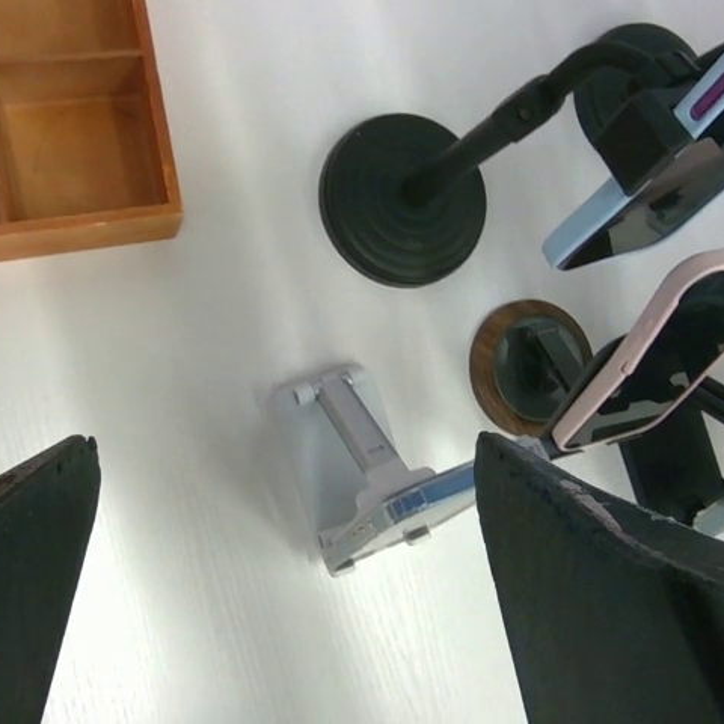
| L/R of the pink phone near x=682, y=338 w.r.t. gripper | right |
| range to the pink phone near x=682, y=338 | 31cm |
